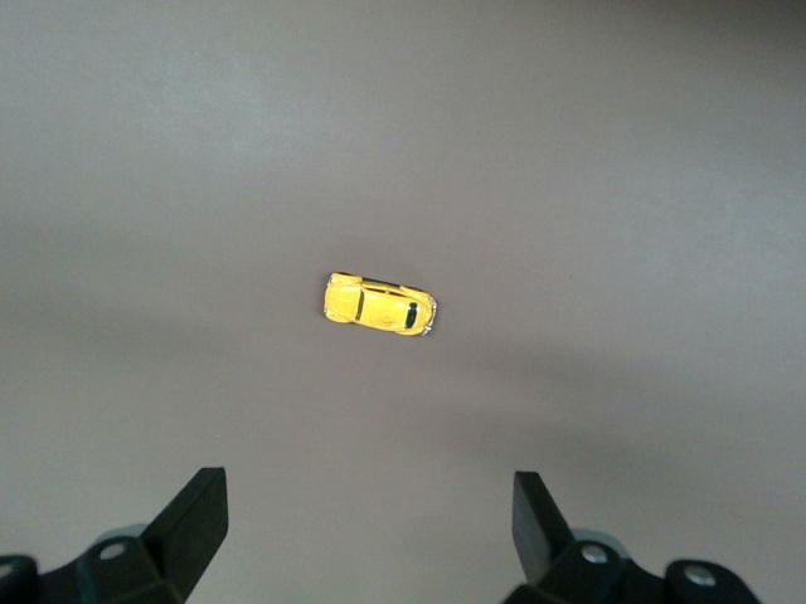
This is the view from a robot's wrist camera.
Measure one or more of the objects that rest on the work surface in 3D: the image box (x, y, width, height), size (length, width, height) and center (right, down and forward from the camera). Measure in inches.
1. yellow toy car: [324, 273, 113, 63], [4.2, 1.8, 1.4], [-0.9, 0.1, 18.8] in

